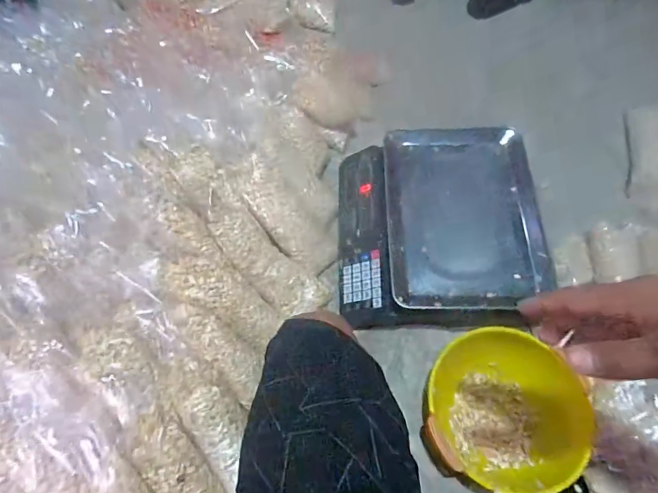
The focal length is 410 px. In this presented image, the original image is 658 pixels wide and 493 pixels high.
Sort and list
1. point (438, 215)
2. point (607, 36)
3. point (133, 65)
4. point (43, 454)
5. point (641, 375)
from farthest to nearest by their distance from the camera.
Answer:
point (607, 36) → point (133, 65) → point (438, 215) → point (43, 454) → point (641, 375)

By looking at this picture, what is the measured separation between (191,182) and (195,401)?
341 mm

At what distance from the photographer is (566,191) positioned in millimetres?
1067

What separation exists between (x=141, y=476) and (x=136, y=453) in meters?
0.029

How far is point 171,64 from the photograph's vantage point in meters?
0.822

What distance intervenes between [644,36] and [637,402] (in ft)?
2.521

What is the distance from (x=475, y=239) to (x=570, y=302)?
1.193 ft

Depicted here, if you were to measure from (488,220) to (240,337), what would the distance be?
1.459 ft

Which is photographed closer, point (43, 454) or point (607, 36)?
point (43, 454)

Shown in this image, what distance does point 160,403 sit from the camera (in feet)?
1.917

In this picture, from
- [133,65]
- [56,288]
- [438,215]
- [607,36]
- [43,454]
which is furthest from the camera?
[607,36]

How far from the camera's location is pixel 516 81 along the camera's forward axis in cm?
110.8

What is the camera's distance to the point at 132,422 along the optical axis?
0.556m

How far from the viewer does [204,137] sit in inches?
28.04

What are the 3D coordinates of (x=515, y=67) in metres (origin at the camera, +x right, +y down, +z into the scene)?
(0.503, -0.484, 1.098)

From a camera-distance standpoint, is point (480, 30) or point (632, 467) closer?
point (632, 467)

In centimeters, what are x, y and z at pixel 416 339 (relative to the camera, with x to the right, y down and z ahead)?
(14.3, 15.1, 68.0)

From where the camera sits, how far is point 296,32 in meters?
0.923

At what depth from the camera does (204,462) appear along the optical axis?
0.569 meters

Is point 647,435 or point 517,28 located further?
point 517,28

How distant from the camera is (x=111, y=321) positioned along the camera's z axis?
0.593m

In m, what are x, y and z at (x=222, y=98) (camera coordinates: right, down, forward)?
(-0.205, -0.285, 0.780)

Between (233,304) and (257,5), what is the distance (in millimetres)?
776
